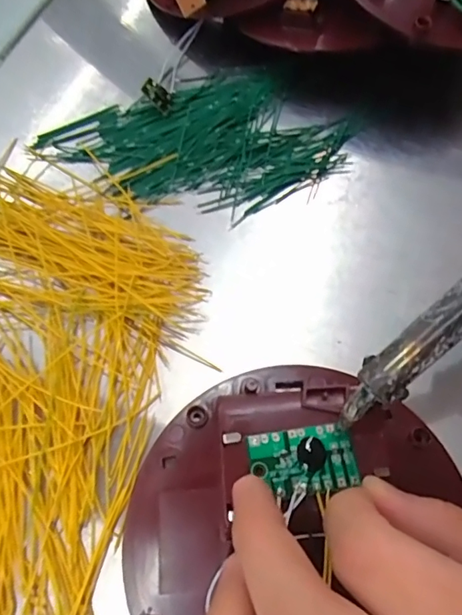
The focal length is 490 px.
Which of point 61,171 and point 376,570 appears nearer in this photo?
point 376,570

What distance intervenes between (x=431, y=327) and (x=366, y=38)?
0.165 meters

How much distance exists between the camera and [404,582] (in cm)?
11.0

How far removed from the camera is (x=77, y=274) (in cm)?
20.6

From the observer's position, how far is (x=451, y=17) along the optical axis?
0.226 metres

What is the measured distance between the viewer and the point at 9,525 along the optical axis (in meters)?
0.172

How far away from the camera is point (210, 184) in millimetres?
236

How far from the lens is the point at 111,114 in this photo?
0.820ft

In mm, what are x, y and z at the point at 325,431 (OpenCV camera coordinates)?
(33, 43, 171)

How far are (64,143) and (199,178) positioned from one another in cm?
6.9

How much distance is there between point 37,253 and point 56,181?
0.045 meters

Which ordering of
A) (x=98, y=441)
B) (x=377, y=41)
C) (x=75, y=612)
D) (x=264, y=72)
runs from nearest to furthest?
(x=75, y=612) → (x=98, y=441) → (x=377, y=41) → (x=264, y=72)

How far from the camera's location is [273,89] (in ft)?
0.866

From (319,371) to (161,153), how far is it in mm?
128

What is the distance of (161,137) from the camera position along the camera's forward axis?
0.242 m

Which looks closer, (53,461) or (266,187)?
(53,461)

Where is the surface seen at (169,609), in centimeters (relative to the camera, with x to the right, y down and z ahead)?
(-2.0, 10.0, 16.3)

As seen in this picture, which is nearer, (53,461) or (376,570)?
(376,570)

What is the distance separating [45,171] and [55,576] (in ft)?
0.573

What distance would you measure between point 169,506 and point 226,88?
8.06 inches

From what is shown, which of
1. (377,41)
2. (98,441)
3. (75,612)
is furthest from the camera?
(377,41)

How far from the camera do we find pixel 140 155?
0.238m

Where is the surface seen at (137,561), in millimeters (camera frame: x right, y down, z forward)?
(-32, 87, 168)
